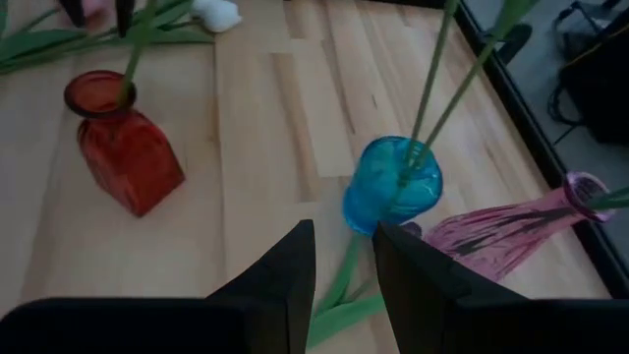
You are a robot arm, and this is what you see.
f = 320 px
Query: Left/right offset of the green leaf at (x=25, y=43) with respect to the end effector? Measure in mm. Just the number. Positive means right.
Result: -303
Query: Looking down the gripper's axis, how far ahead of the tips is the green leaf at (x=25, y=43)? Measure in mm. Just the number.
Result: 247
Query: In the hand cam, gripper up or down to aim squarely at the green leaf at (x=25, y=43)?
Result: up
